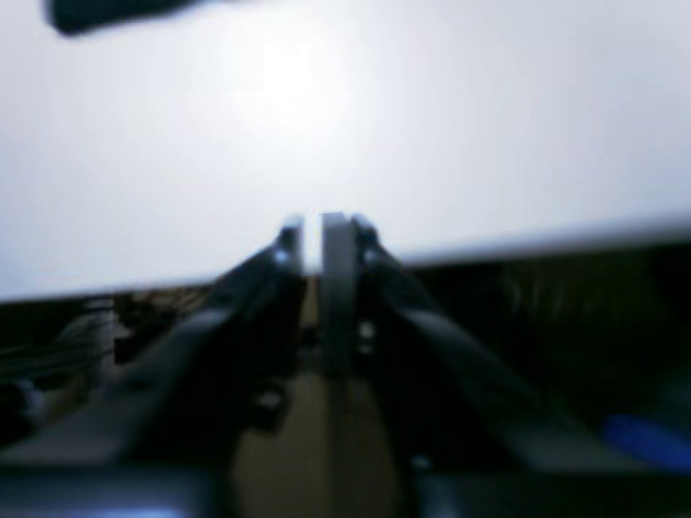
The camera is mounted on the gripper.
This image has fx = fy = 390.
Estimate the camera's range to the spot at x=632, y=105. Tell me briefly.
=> Roughly 15.4 cm from the viewpoint.
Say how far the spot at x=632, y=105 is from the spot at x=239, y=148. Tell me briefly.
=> Just about 15.5 cm.
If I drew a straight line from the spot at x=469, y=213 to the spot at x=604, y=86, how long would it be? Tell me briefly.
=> Best guess: 7.0 cm.
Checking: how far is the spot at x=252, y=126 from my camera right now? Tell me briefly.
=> Approximately 16.9 cm.
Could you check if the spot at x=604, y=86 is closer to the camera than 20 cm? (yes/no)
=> Yes.
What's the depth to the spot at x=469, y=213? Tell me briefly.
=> Estimated at 15.6 cm.
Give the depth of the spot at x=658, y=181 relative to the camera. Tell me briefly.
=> Estimated at 15.1 cm.
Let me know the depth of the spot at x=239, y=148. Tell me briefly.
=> The camera is 16.9 cm from the spot at x=239, y=148.
